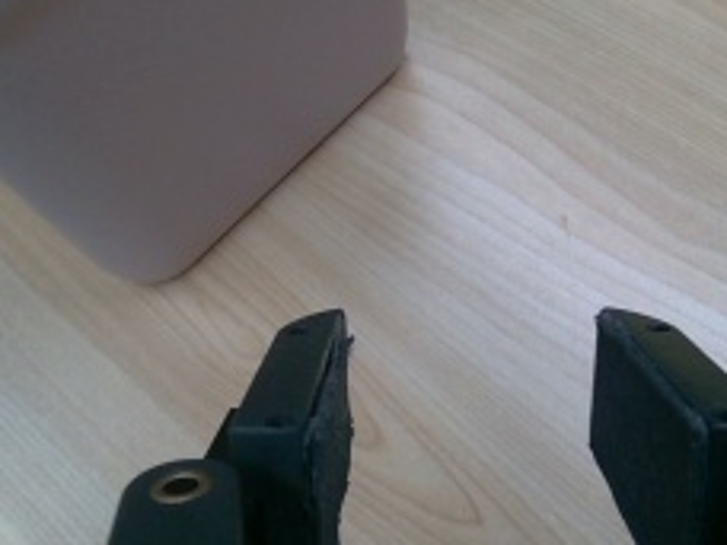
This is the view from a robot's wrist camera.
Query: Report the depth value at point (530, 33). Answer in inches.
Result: roughly 11.3 in
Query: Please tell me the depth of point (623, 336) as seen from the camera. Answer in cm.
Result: roughly 8.9 cm
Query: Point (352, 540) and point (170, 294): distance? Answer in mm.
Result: roughly 107 mm
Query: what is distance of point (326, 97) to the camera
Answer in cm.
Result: roughly 25.2 cm
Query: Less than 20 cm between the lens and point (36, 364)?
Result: no
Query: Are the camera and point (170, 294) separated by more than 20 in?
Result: no
